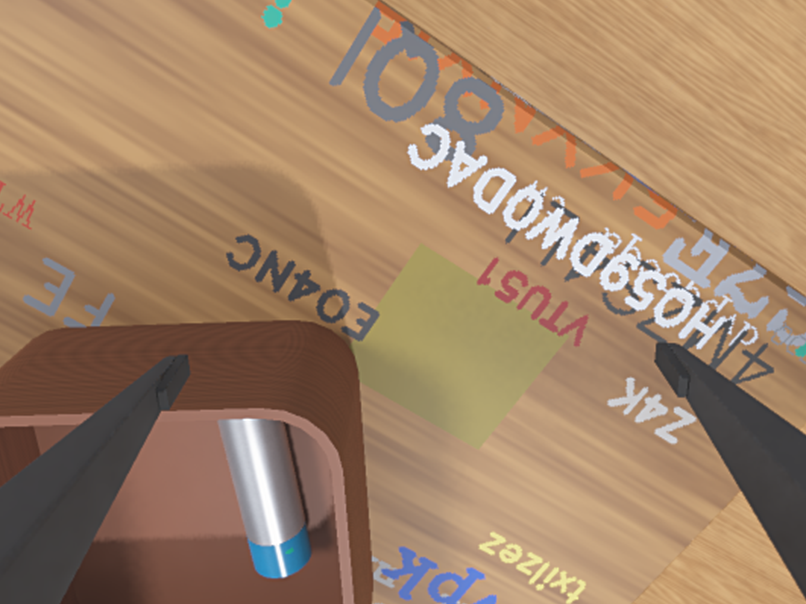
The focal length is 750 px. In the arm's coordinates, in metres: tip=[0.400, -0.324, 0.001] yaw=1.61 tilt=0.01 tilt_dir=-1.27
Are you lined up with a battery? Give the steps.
Battery: pixel (267, 495)
Where the gripper would land: (421, 223)
Offset right in the picture ≈ -0.052 m
Offset up in the picture ≈ -0.087 m
Picture right, in the arm's axes = (cos(yaw), sin(yaw)) = (cos(1.61), sin(1.61)) = (-0.039, 0.999)
Picture up, in the arm's axes = (-sin(yaw), cos(yaw)) = (-0.999, -0.039)
Move = offset right × picture right + offset up × picture up = -0.052 × (-0.039, 0.999) + (-0.087) × (-0.999, -0.039) = (0.089, -0.049) m
New position = tip + move = (0.400, -0.324) + (0.089, -0.049) = (0.489, -0.373) m
Distance to move = √(0.089² + (-0.049)²) = 0.102 m
Lined up (within 0.02 m)? 0.102 ≥ 0.02, so no
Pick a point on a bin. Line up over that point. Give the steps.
Bin: pixel (179, 481)
Where the gripper would land: (421, 223)
Offset right in the picture ≈ -0.090 m
Offset up in the picture ≈ -0.096 m
Picture right, in the arm's axes = (cos(yaw), sin(yaw)) = (cos(1.61), sin(1.61)) = (-0.039, 0.999)
Picture up, in the arm's axes = (-sin(yaw), cos(yaw)) = (-0.999, -0.039)
Move = offset right × picture right + offset up × picture up = -0.090 × (-0.039, 0.999) + (-0.096) × (-0.999, -0.039) = (0.099, -0.086) m
New position = tip + move = (0.400, -0.324) + (0.099, -0.086) = (0.499, -0.410) m
Distance to move = √(0.099² + (-0.086)²) = 0.131 m
Lined up before moving (within 0.02 m)? 0.131 ≥ 0.02, so no
